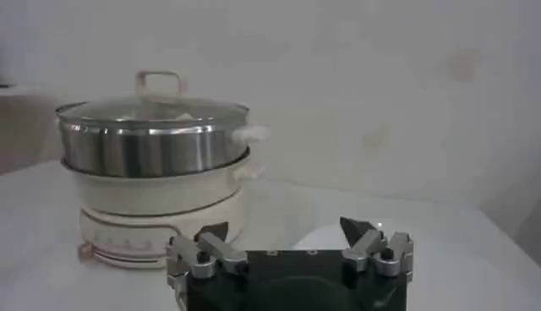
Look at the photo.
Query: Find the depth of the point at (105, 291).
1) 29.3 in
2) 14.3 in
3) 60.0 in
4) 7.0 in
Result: 2) 14.3 in
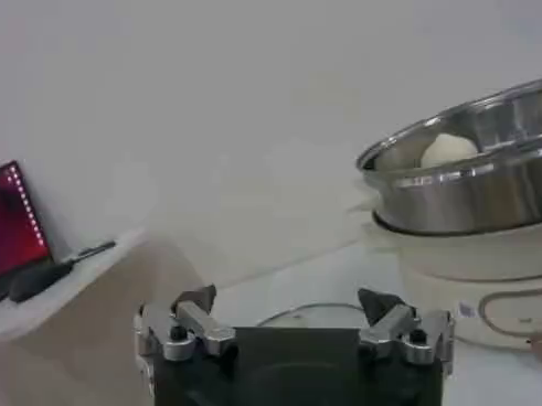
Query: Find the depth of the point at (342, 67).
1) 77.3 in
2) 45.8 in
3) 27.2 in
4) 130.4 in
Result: 3) 27.2 in
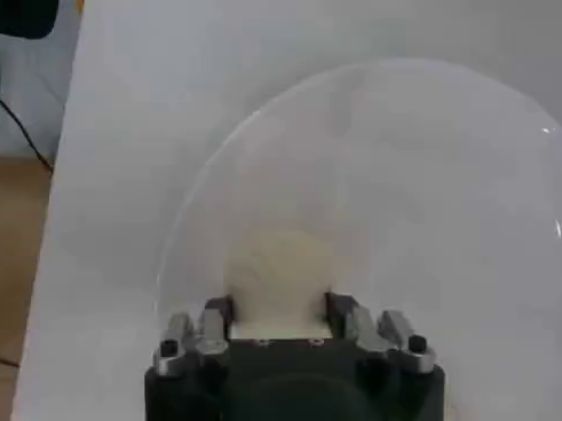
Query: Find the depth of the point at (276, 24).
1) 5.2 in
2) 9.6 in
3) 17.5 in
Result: 2) 9.6 in
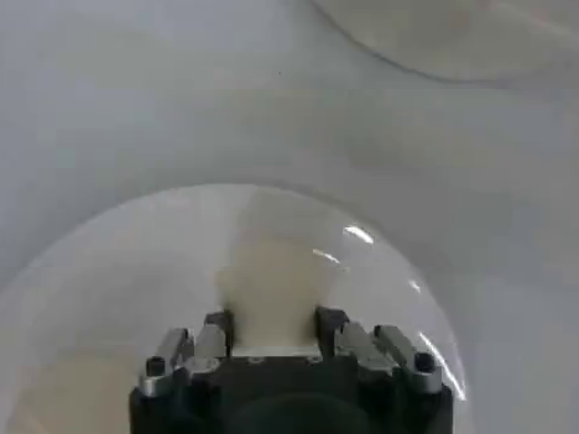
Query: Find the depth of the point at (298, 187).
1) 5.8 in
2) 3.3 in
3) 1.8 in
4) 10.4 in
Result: 4) 10.4 in
